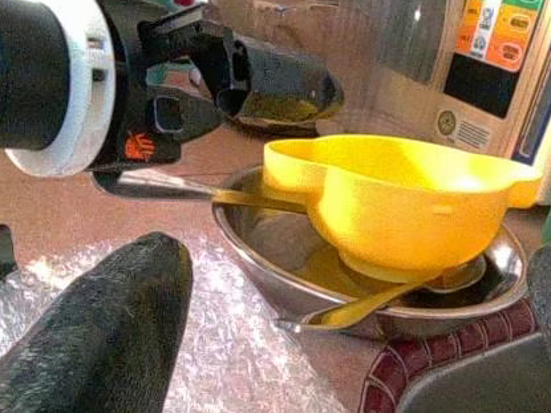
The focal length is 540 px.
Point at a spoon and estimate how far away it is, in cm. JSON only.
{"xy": [134, 185], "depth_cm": 22.1}
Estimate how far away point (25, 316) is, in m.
0.191
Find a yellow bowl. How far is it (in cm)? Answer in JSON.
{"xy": [409, 209], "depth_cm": 23.9}
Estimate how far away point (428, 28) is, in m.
0.418
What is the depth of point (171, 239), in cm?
9.7
